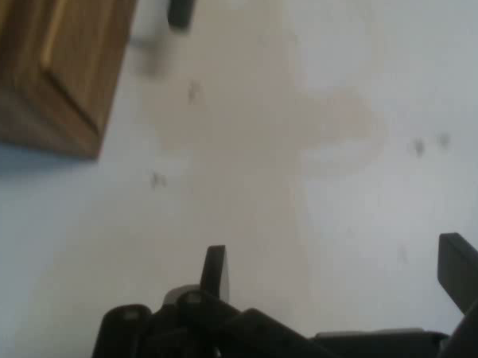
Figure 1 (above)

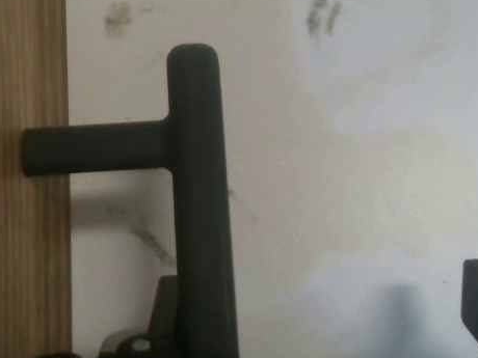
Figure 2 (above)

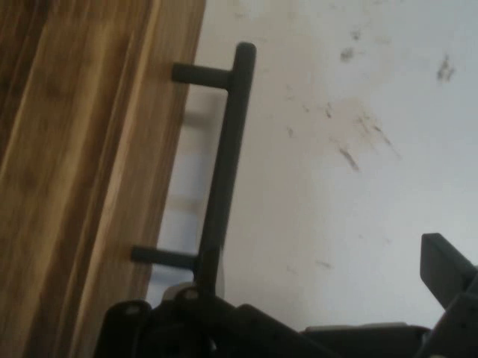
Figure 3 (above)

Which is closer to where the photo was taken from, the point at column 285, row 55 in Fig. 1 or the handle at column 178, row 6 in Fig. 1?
Between the handle at column 178, row 6 in Fig. 1 and the point at column 285, row 55 in Fig. 1, the nearer to the camera turns out to be the handle at column 178, row 6 in Fig. 1.

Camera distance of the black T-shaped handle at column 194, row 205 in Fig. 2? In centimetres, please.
The z-distance from the camera to the black T-shaped handle at column 194, row 205 in Fig. 2 is 14.6 centimetres.

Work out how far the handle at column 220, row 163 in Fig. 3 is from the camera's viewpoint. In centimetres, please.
The camera is separated from the handle at column 220, row 163 in Fig. 3 by 29.4 centimetres.

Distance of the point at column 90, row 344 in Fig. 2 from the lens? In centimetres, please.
The camera depth at the point at column 90, row 344 in Fig. 2 is 22.5 centimetres.

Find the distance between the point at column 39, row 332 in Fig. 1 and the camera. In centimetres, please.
The distance from the camera to the point at column 39, row 332 in Fig. 1 comes out to 33.2 centimetres.

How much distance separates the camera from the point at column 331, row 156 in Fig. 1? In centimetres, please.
The camera sees the point at column 331, row 156 in Fig. 1 at a depth of 36.6 centimetres.

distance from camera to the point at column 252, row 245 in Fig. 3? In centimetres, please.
Along the camera's viewing axis, the point at column 252, row 245 in Fig. 3 is 34.4 centimetres out.

